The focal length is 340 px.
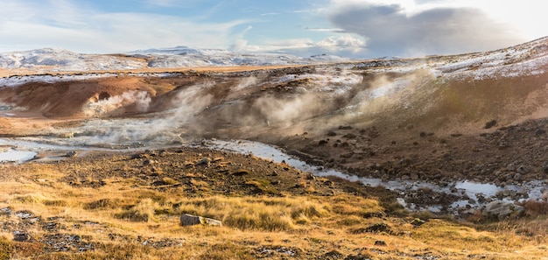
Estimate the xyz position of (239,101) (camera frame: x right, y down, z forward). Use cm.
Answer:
(-569, -475, 5597)

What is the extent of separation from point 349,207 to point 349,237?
639 cm

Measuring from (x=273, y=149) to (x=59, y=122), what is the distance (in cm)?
3502

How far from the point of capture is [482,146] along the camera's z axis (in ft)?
94.7

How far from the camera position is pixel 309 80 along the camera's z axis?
60.4 m

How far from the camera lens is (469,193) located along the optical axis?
23.3 metres

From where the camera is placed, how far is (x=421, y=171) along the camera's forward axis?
2769cm

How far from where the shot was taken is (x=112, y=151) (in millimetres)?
37500

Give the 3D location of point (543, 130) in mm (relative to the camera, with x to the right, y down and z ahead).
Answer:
(21953, 0, 27734)

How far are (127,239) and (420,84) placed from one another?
149 ft

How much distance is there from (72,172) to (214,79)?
49.3 metres

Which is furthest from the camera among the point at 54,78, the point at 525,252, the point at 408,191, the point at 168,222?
the point at 54,78

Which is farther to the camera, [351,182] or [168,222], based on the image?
[351,182]

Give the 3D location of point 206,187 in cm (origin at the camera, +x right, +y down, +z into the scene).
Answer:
(-496, 422, 2484)

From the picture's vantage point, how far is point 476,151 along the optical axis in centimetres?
2830

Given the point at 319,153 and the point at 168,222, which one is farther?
the point at 319,153

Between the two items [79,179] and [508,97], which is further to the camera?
[508,97]

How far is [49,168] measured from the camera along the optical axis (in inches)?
1180

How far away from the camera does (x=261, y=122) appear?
49.1 meters

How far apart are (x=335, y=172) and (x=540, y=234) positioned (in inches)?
682

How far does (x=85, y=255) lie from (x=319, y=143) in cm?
2949

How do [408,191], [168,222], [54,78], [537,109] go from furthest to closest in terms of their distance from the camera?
[54,78] > [537,109] > [408,191] > [168,222]

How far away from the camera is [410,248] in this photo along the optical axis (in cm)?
1360
